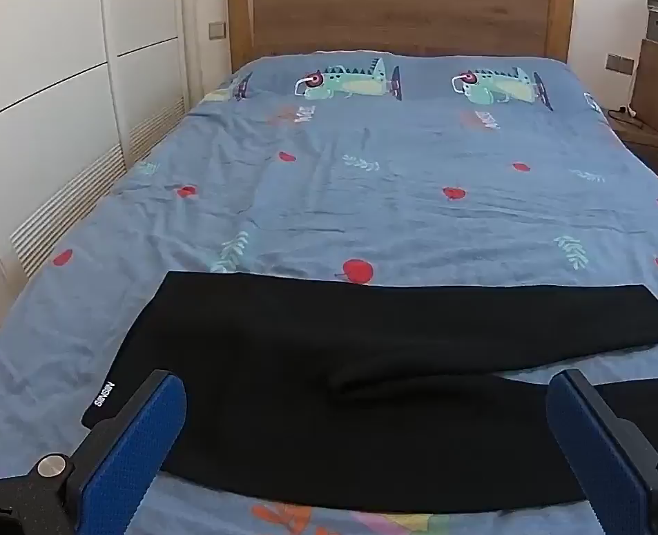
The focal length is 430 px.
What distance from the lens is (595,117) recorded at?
1282mm

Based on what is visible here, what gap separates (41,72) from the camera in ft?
3.051

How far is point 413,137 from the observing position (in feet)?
3.472

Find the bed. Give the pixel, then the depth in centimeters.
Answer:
(395,201), 78.3 centimeters

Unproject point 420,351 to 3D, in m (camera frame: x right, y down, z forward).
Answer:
(0.103, 0.096, 0.470)

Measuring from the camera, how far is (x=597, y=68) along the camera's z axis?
5.486 feet

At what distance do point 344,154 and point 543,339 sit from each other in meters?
0.640

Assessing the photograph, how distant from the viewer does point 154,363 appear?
473 millimetres

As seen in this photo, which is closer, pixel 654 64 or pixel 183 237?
pixel 183 237

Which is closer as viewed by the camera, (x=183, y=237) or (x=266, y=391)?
(x=266, y=391)

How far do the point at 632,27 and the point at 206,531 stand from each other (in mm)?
2485

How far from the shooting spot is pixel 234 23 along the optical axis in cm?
175.2

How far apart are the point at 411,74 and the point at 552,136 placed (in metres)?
0.621

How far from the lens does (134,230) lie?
2.440 ft

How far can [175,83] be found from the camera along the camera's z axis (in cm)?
185.1

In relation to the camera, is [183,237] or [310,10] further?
[310,10]

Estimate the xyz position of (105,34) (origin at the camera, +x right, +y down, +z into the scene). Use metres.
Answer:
(-0.821, -0.817, 1.200)

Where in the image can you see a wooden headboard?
(402, 8)

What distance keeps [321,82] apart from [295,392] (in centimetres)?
129.4
